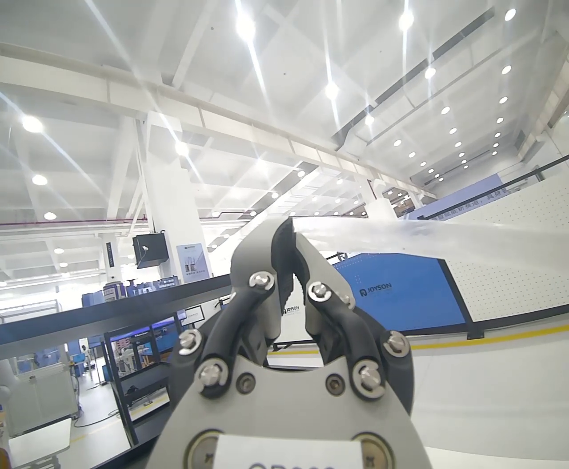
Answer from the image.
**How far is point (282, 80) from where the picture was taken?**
5.91 m

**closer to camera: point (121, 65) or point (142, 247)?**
point (142, 247)

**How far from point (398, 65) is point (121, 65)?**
7.49 m

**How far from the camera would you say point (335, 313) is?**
0.08 m

